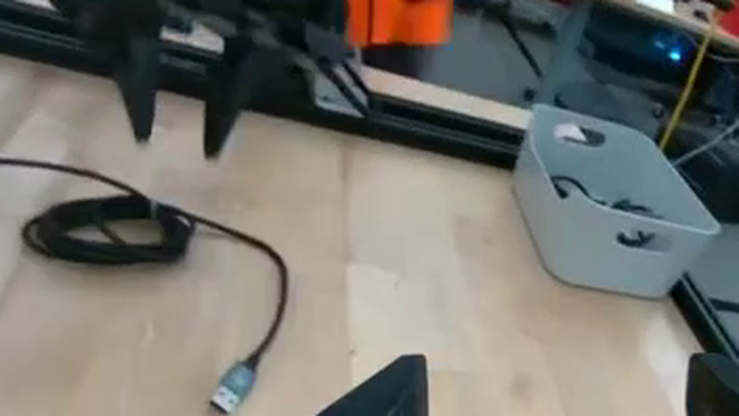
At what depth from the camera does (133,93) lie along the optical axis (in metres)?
0.397

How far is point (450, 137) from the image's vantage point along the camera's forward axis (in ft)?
2.264

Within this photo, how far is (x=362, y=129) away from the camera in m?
0.674

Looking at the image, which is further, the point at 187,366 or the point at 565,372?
the point at 565,372

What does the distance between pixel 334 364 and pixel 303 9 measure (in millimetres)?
207

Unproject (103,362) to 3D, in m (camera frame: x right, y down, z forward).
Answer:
(-0.135, 0.081, 0.373)

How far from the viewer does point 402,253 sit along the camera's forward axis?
20.71 inches

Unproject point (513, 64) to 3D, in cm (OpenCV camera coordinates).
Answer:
(81.2, -80.4, 380.9)

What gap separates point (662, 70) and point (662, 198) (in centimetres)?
308.9

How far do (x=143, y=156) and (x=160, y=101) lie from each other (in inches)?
3.80

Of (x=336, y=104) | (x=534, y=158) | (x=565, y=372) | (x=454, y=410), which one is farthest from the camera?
(x=336, y=104)

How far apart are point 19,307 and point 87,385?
2.62 inches

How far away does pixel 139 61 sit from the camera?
39.4 centimetres

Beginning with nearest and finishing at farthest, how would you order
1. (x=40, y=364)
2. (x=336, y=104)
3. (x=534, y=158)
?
(x=40, y=364) < (x=534, y=158) < (x=336, y=104)

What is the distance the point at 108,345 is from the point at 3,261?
8.6cm

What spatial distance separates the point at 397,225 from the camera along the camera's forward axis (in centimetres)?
55.8

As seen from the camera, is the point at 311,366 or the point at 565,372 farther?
the point at 565,372

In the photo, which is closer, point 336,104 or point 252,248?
point 252,248

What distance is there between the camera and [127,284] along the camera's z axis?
0.426 m

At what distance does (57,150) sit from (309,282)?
8.13 inches

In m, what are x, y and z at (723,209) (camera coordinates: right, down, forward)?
(1.619, -0.004, 2.911)

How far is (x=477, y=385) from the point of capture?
42.2 cm

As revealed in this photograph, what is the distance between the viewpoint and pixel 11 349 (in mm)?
367
